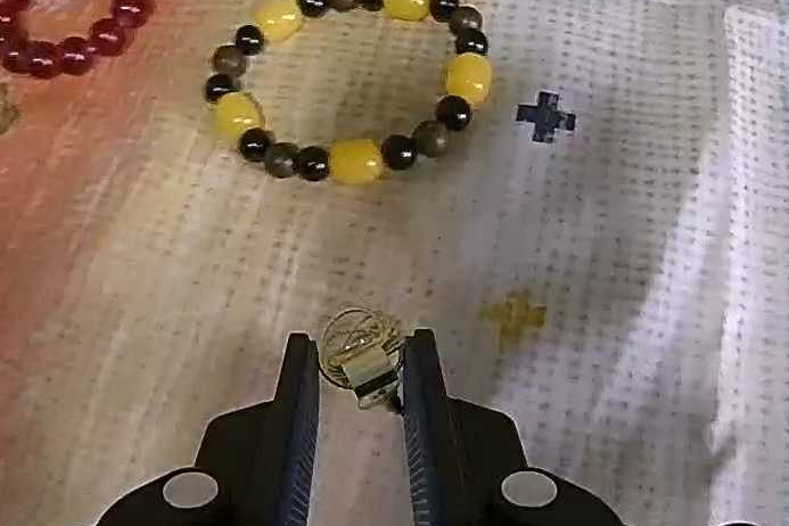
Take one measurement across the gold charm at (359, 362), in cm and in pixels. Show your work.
Actual size ≈ 1.7 cm
Edge pixels: (357, 401), (364, 308)
Size in pixels = √((364 − 357)² + (401 − 308)²) = 93 px
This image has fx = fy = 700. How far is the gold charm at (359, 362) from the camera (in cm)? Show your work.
Distance = focal length × actual size / size in pixels = 700 × 1.7 / 93 = 12.8 cm
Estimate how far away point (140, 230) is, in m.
0.19
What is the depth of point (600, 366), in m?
0.15
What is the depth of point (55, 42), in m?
0.23
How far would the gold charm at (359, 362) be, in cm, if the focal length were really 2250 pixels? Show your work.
Distance = focal length × actual size / size in pixels = 2250 × 1.7 / 93 = 41.1 cm
